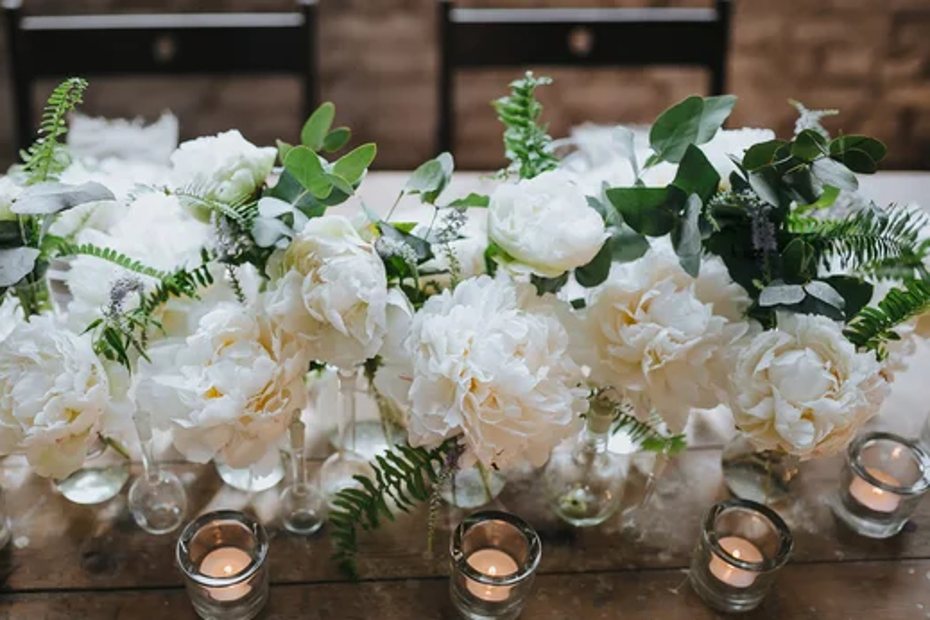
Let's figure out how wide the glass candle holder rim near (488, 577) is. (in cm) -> Approximately 5.9 cm.
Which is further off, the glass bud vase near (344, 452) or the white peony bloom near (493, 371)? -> I'd go with the glass bud vase.
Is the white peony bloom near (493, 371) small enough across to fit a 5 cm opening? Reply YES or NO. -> NO
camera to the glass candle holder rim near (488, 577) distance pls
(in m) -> About 1.026 m from the camera.
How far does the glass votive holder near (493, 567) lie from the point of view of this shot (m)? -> I'd say 1.076 m.
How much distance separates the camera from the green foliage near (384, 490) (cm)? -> Its depth is about 103.4 cm.
